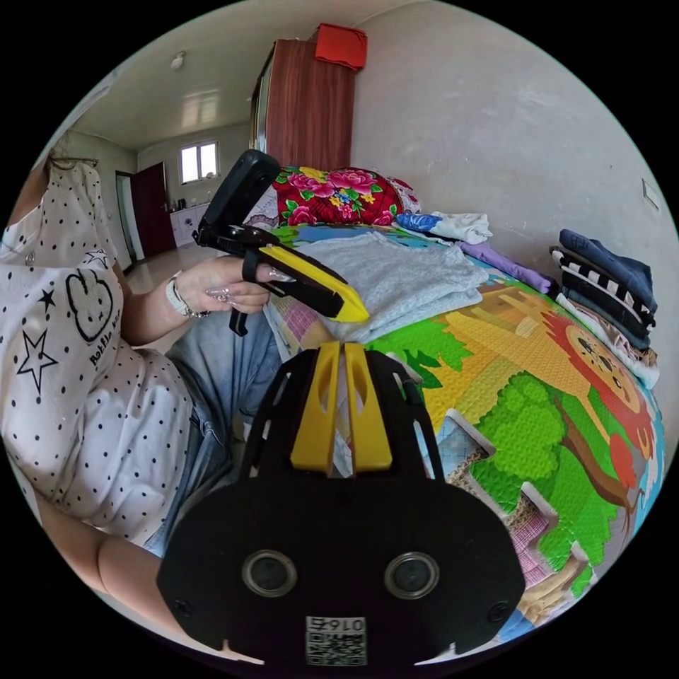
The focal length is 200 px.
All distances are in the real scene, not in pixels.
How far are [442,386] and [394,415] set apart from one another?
0.155 m

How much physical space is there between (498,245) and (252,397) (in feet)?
5.265

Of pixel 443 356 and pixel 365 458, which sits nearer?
pixel 365 458

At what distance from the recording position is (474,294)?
33.8cm

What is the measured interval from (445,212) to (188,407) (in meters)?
1.734

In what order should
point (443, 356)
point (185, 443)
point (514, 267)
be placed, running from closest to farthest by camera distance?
point (443, 356) → point (185, 443) → point (514, 267)

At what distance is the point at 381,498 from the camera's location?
0.045 meters

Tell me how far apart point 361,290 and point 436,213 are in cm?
131.6

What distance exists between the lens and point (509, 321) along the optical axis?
0.306m

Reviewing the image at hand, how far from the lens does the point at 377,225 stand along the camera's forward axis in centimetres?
112.7

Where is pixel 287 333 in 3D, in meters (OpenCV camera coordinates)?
(-0.113, -0.028, 0.401)

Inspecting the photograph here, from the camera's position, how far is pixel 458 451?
16.5 cm

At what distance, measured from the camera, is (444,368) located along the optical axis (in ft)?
0.724

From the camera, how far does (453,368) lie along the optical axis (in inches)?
8.60

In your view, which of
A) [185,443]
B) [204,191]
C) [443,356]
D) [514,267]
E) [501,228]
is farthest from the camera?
[204,191]

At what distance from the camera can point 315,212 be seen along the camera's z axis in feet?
3.056

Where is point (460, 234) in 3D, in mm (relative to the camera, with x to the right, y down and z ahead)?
(579, -548, 787)

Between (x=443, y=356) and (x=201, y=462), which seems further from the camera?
(x=201, y=462)

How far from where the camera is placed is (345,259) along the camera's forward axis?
414mm

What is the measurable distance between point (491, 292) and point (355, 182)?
1.227 meters

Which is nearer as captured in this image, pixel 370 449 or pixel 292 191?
pixel 370 449

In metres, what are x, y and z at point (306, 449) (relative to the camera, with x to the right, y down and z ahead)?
(-0.012, 0.035, 0.063)

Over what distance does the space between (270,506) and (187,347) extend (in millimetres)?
599
